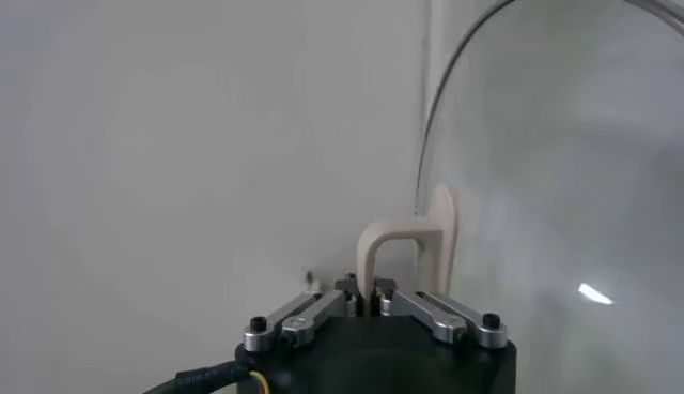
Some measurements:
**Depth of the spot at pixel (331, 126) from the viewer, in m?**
0.595 m

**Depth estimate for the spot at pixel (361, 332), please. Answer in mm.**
163 mm

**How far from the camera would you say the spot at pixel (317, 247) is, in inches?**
26.5 in

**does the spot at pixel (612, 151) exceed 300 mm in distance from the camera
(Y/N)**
N

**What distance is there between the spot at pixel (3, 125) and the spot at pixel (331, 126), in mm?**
552 mm

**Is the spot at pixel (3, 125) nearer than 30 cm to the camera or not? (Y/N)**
N

